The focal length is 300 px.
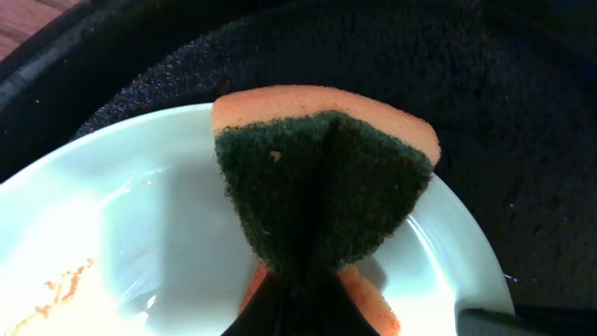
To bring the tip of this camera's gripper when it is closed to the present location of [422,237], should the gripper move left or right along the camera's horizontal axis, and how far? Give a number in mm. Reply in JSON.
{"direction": "right", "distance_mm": 46}

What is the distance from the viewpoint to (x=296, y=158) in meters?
0.07

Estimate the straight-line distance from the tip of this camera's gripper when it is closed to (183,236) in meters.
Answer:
0.04

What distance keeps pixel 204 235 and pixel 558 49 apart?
0.17 m

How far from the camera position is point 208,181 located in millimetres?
103

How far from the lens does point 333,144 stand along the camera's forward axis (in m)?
0.08

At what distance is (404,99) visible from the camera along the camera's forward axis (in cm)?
11.9

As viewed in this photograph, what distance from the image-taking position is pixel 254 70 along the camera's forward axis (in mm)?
107

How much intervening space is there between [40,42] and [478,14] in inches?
5.97

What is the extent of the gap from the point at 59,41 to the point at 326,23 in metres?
0.08

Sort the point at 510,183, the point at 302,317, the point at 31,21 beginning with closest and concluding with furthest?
1. the point at 302,317
2. the point at 31,21
3. the point at 510,183

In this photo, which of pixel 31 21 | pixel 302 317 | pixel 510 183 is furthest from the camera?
pixel 510 183

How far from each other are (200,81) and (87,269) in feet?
0.24

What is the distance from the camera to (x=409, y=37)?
0.391 feet

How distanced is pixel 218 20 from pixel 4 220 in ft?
0.29

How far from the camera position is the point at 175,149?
97mm

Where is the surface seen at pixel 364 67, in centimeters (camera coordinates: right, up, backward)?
(2.4, 3.9, -11.6)

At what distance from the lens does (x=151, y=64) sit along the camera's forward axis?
0.10m

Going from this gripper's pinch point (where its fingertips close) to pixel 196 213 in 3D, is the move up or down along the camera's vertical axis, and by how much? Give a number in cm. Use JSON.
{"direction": "up", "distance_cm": 1.8}

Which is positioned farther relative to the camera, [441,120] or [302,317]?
[441,120]

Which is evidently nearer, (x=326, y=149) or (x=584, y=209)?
(x=326, y=149)

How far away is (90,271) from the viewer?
0.323 ft

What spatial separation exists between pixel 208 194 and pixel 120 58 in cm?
5.0

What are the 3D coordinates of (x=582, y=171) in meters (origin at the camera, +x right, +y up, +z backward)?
(0.129, -0.001, -0.137)

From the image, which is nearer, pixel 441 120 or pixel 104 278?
pixel 104 278

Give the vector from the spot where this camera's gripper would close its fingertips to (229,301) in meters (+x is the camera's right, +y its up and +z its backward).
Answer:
(-0.025, -0.014, -0.013)

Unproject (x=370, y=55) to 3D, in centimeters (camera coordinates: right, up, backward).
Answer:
(2.7, 4.3, -11.6)
